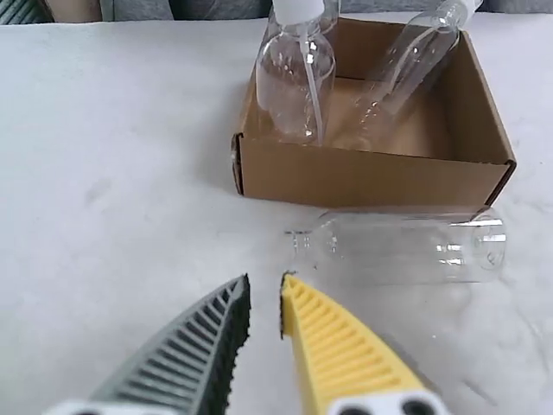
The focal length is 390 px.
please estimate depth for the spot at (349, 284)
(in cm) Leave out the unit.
20.7
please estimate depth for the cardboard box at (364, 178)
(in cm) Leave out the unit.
21.7
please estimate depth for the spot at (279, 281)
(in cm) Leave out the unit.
20.9
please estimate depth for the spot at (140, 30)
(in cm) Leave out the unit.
37.8
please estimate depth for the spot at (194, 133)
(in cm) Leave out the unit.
28.2
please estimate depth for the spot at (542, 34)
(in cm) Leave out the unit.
39.3
